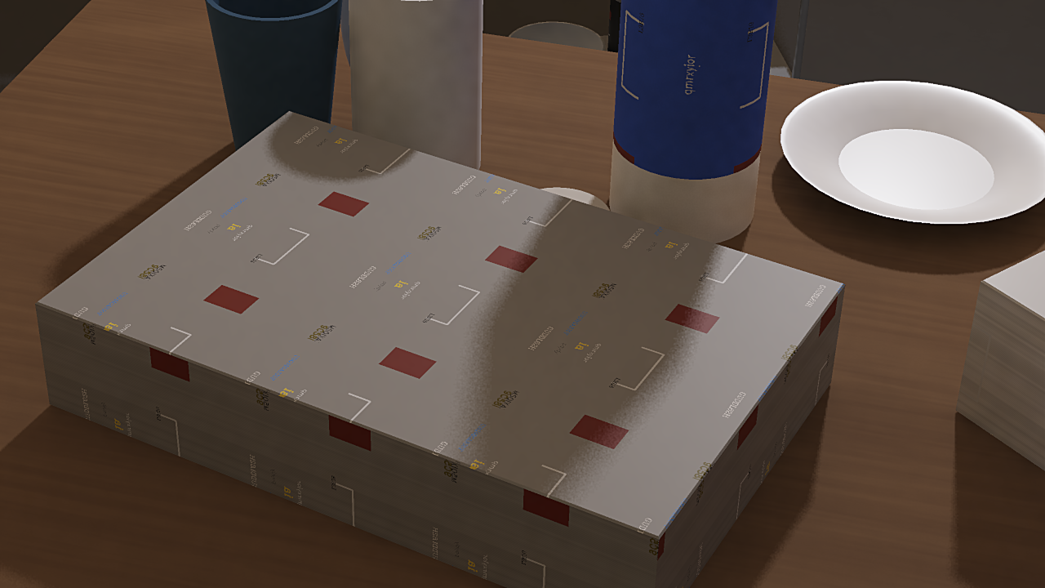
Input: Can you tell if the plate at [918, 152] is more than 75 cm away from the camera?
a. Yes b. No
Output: a. Yes
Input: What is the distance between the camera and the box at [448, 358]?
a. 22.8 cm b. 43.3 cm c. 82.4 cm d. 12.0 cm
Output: c. 82.4 cm
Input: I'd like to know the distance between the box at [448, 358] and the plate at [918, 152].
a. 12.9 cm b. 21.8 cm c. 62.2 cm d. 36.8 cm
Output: d. 36.8 cm
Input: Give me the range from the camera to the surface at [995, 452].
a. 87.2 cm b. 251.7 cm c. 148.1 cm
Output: a. 87.2 cm
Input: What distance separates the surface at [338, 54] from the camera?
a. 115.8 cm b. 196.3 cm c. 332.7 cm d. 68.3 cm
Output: a. 115.8 cm
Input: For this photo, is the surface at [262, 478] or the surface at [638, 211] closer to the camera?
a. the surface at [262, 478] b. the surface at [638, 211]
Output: a. the surface at [262, 478]
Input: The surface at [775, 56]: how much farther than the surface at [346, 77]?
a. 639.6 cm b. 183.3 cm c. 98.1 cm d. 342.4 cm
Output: b. 183.3 cm
